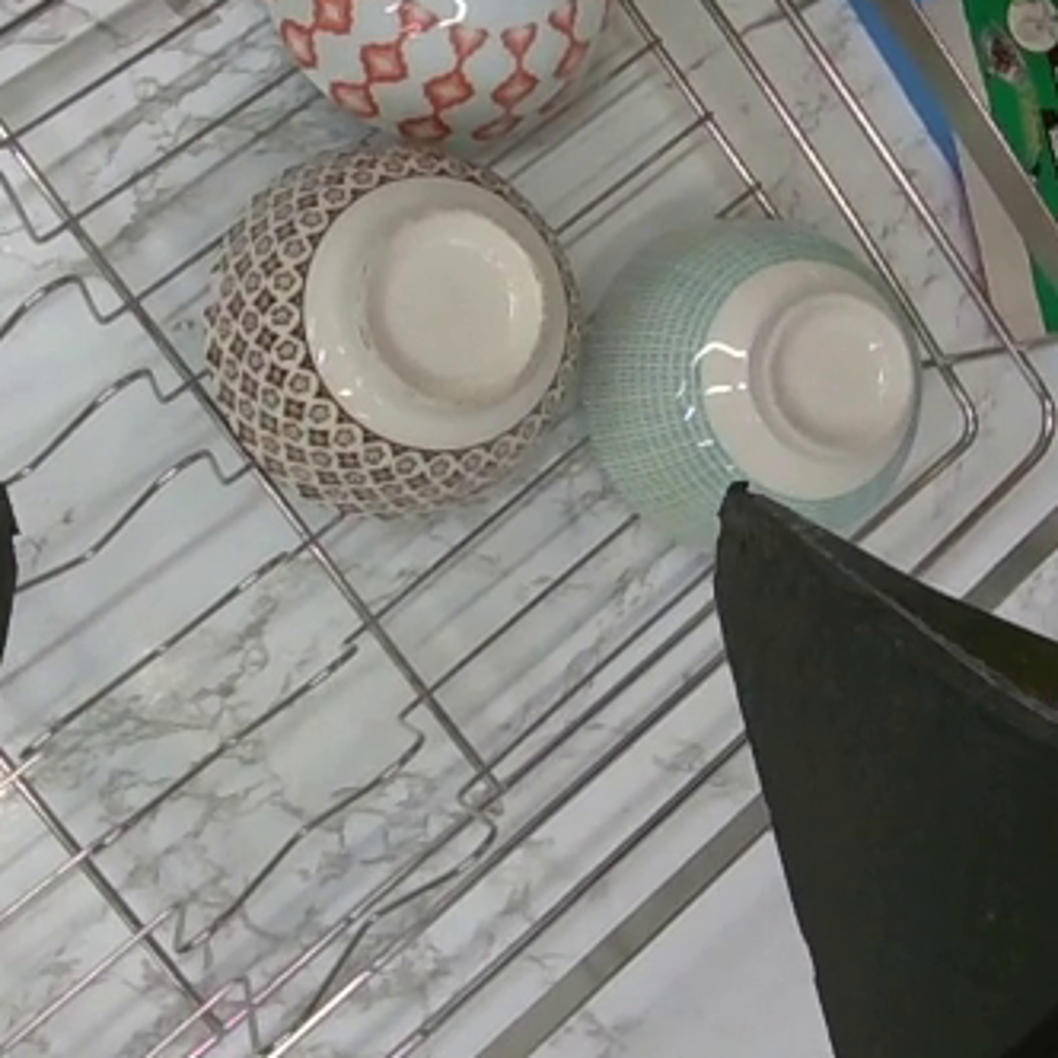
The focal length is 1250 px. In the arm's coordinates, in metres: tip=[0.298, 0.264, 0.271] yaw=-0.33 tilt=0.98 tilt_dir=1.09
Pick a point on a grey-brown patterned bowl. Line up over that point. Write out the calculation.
Grey-brown patterned bowl: at (313, 304)
Spot straight below the gripper: (184, 501)
Offset right in the image ≈ 0.026 m
Offset up in the image ≈ 0.052 m
Image right, in the arm's axes = (cos(yaw), sin(yaw)) = (cos(-0.33), sin(-0.33)) = (0.946, -0.324)
Image up, in the arm's axes = (-sin(yaw), cos(yaw)) = (0.324, 0.946)
Move = offset right · image right + offset up · image up = 0.026 · (0.946, -0.324) + 0.052 · (0.324, 0.946) = (0.041, 0.041) m
Goal = tip + move = (0.298, 0.264) + (0.041, 0.041) = (0.339, 0.305) m
Length of the move = √(0.041² + 0.041²) = 0.058 m
Lined up before moving (within 0.02 m)? 0.058 ≥ 0.02, so no
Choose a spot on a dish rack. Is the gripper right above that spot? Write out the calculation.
Dish rack: at (342, 791)
Spot straight below the gripper: (184, 501)
Offset right in the image ≈ 0.051 m
Offset up in the image ≈ -0.094 m
Image right, in the arm's axes = (cos(yaw), sin(yaw)) = (cos(-0.33), sin(-0.33)) = (0.946, -0.324)
Image up, in the arm's axes = (-sin(yaw), cos(yaw)) = (0.324, 0.946)
Move = offset right · image right + offset up · image up = 0.051 · (0.946, -0.324) + (-0.094) · (0.324, 0.946) = (0.018, -0.105) m
Goal = tip + move = (0.298, 0.264) + (0.018, -0.105) = (0.316, 0.159) m
Length of the move = √(0.018² + (-0.105)²) = 0.107 m
Lined up (within 0.02 m)? 0.107 ≥ 0.02, so no
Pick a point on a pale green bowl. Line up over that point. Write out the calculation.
Pale green bowl: at (661, 450)
Spot straight below the gripper: (184, 501)
Offset right in the image ≈ 0.138 m
Offset up in the image ≈ 0.014 m
Image right, in the arm's axes = (cos(yaw), sin(yaw)) = (cos(-0.33), sin(-0.33)) = (0.946, -0.324)
Image up, in the arm's axes = (-sin(yaw), cos(yaw)) = (0.324, 0.946)
Move = offset right · image right + offset up · image up = 0.138 · (0.946, -0.324) + 0.014 · (0.324, 0.946) = (0.135, -0.031) m
Goal = tip + move = (0.298, 0.264) + (0.135, -0.031) = (0.433, 0.233) m
Length of the move = √(0.135² + (-0.031)²) = 0.139 m
Lined up before moving (within 0.02 m)? 0.139 ≥ 0.02, so no
